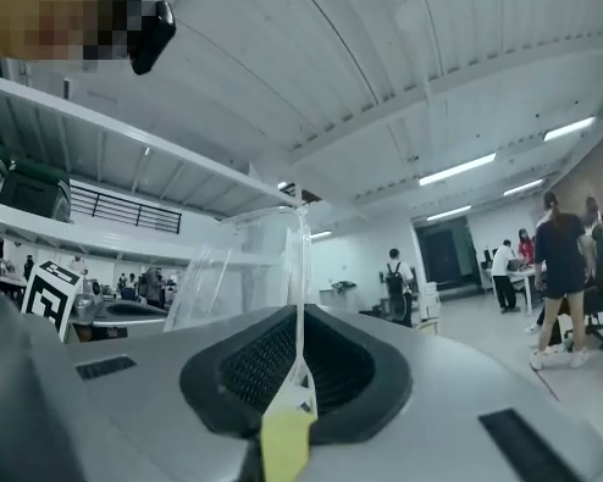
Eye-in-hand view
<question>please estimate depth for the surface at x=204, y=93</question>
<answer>1.23 meters.</answer>
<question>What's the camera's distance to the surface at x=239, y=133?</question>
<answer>1.60 meters.</answer>
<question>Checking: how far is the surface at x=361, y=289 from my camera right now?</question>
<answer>4.48 meters.</answer>
